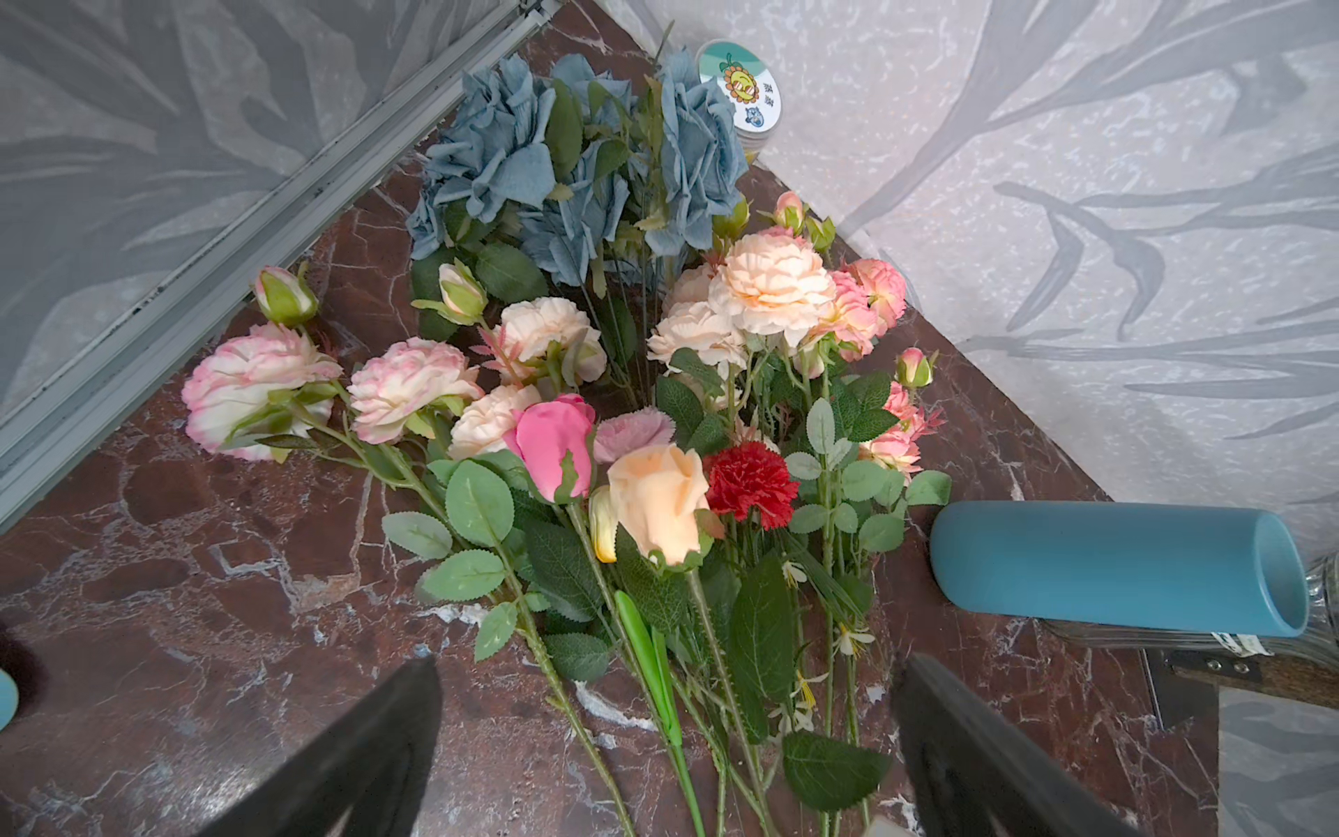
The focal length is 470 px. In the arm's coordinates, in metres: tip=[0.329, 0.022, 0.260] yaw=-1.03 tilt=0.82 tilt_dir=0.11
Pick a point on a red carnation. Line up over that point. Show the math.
Red carnation: at (750, 480)
Going straight down, the gripper lands at: (522, 594)
Error right in the image ≈ 0.119 m
Error up in the image ≈ 0.062 m
Image right, in the arm's axes = (cos(yaw), sin(yaw)) = (cos(-1.03), sin(-1.03)) = (0.515, -0.857)
Image up, in the arm's axes = (-sin(yaw), cos(yaw)) = (0.857, 0.515)
Move = error right × image right + error up × image up = 0.119 × (0.515, -0.857) + 0.062 × (0.857, 0.515) = (0.114, -0.070) m
Goal = tip + move = (0.329, 0.022) + (0.114, -0.070) = (0.443, -0.048) m
Length of the move = √(0.114² + (-0.070)²) = 0.134 m
Lined up already (within 0.02 m)? 0.134 ≥ 0.02, so no
